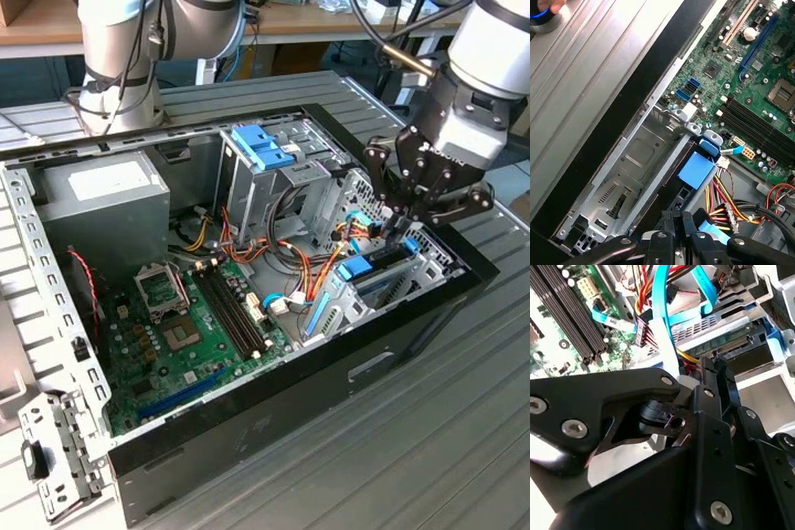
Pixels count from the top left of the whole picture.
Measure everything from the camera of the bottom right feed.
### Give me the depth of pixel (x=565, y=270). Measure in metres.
Around 0.280 metres.

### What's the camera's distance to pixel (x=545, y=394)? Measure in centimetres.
That's 8.1 centimetres.

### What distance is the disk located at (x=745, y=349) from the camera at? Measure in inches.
That's 6.6 inches.

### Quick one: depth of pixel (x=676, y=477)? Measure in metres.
Maybe 0.077 metres.

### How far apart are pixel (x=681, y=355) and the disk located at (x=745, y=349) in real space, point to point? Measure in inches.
roughly 1.8 inches

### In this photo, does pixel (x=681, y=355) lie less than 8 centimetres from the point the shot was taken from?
No

